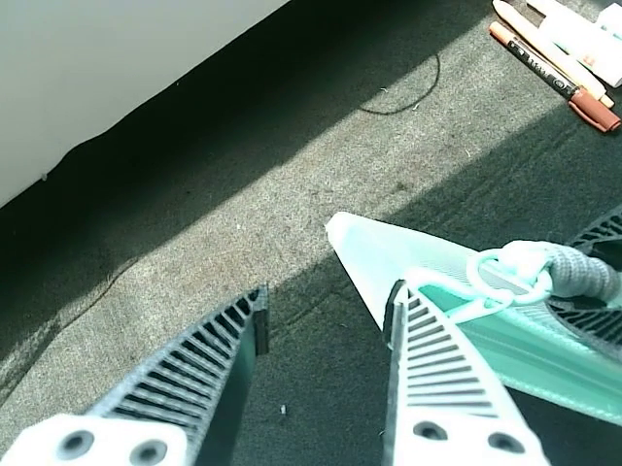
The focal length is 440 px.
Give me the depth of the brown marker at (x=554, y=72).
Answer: 395 mm
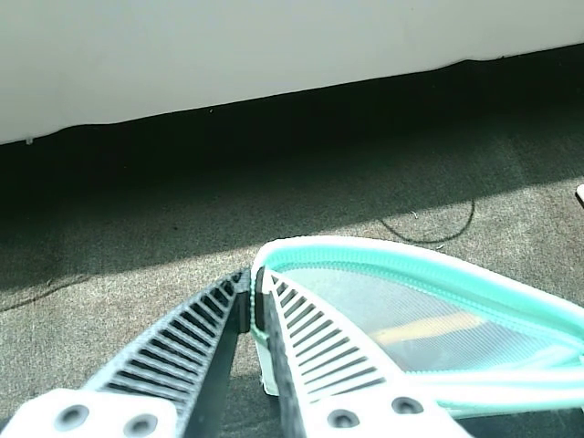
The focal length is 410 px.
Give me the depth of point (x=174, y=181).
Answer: 356 mm
